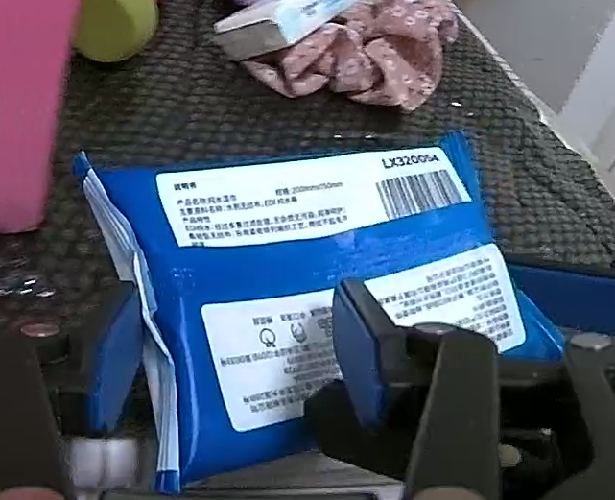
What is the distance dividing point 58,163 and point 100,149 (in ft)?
0.068

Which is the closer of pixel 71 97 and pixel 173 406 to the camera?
pixel 173 406

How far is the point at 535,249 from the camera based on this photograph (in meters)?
0.320

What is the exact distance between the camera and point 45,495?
63mm

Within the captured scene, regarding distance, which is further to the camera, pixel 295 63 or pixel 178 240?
pixel 295 63

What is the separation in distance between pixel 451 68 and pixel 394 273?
0.261m

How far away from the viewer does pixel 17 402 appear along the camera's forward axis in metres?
0.081

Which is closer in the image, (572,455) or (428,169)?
(572,455)

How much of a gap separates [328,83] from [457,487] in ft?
0.995

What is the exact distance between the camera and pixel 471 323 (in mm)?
187

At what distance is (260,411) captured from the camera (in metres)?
0.155

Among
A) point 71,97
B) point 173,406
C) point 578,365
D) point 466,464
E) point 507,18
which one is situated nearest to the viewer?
point 466,464

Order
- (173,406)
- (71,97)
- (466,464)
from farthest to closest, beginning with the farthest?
(71,97), (173,406), (466,464)

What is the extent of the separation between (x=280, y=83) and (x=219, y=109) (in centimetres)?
4.0

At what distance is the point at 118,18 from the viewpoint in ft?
0.955

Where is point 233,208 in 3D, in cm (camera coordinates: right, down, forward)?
(-1.9, -1.0, 18.1)

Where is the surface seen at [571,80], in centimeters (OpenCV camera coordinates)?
(35.3, -21.2, 88.4)

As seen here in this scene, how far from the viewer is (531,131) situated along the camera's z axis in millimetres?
402

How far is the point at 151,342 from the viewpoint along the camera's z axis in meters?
0.153

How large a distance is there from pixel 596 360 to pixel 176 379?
0.089m

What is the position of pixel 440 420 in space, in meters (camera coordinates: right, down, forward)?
(0.016, 0.020, 0.082)

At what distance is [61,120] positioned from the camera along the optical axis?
274mm

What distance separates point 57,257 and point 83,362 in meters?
0.126
